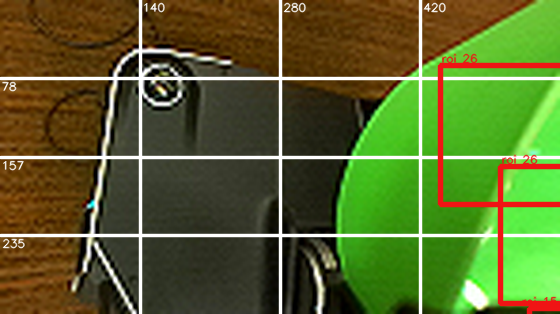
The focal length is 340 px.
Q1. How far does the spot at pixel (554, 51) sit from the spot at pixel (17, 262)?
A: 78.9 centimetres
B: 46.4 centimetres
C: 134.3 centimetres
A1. A

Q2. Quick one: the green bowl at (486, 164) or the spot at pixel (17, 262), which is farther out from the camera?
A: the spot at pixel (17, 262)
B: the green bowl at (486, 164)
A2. A

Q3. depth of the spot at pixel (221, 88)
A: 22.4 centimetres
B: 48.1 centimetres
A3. B

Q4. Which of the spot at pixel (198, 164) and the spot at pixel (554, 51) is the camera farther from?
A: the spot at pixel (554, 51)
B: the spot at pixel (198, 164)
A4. B

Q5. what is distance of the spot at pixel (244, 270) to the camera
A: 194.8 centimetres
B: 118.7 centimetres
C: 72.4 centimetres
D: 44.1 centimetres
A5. D

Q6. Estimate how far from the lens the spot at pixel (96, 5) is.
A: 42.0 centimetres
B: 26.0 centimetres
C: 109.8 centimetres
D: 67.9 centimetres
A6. D

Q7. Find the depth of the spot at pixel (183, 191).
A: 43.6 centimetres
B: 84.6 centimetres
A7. A

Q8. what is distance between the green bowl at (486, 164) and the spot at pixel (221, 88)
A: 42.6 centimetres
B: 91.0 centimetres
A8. A

